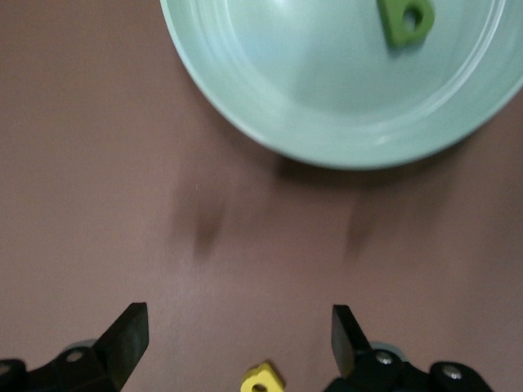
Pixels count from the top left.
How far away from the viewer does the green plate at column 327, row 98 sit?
It's about 17.7 cm away.
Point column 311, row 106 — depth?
It's about 17.6 cm away.
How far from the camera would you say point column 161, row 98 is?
Point column 161, row 98 sits about 18.5 cm away.
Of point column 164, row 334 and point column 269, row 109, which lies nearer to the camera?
Going with point column 269, row 109.
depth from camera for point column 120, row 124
Around 18.7 cm.
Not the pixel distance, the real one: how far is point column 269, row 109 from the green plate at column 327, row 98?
Roughly 3.4 cm.
